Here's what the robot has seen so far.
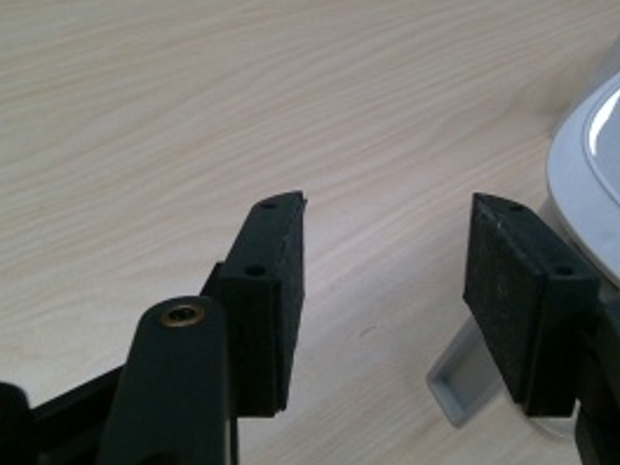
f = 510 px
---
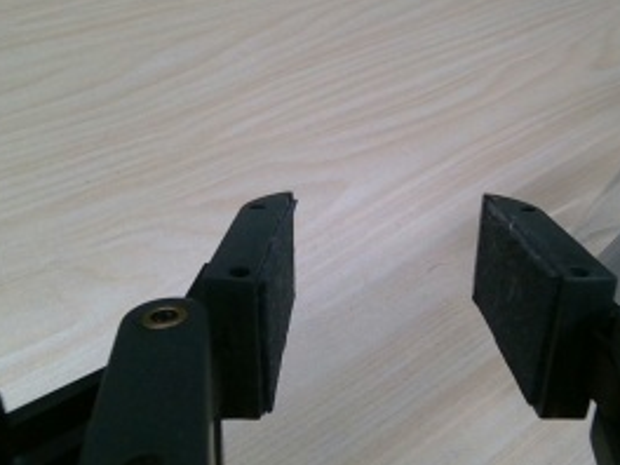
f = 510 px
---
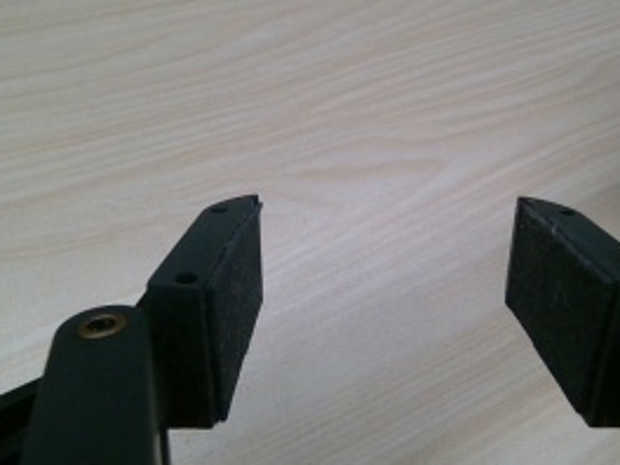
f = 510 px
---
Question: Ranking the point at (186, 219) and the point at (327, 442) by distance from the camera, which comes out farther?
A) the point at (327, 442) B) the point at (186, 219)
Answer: B

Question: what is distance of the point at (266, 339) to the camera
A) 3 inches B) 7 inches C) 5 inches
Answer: B

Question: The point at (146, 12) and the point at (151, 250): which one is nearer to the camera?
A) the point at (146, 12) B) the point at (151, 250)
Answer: B

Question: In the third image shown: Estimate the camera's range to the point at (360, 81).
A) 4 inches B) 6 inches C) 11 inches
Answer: C

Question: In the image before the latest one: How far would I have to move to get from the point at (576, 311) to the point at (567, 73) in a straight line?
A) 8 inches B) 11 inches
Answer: B

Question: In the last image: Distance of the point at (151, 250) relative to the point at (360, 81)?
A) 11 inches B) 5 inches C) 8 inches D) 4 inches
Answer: B

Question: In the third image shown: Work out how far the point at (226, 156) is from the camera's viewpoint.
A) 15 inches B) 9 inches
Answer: B

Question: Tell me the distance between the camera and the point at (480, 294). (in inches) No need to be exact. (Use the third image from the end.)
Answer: 4 inches

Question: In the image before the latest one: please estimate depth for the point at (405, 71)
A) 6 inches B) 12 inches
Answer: B

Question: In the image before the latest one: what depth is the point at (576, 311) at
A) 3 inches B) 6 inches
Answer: A

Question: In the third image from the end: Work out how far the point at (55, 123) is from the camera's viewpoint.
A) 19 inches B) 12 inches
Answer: B

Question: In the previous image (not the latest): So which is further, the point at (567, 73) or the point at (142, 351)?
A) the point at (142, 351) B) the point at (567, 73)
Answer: B

